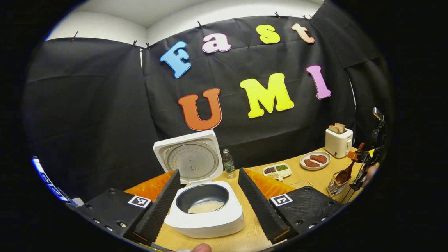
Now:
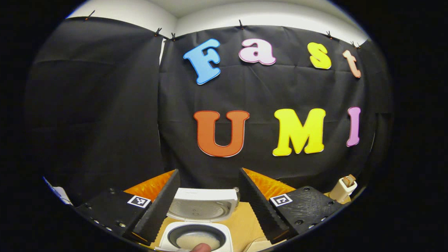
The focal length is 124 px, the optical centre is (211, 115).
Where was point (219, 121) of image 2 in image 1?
[198, 101]
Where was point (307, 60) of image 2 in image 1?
[257, 39]
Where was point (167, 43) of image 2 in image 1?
[144, 52]
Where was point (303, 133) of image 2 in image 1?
[268, 94]
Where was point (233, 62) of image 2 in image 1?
[199, 55]
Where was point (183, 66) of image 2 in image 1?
[161, 67]
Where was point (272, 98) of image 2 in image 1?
[234, 74]
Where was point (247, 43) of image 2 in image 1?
[207, 39]
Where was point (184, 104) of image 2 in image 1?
[169, 95]
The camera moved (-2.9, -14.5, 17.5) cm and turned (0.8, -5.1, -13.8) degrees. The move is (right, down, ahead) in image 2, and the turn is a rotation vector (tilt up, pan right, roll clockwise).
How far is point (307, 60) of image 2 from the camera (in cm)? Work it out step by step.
In image 1: (257, 39)
Lens distortion: too large to triangulate
Depth by eye ~ 52.0 cm
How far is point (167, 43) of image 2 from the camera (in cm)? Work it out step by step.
In image 1: (144, 52)
Lens distortion: too large to triangulate
Depth by eye ~ 79.2 cm
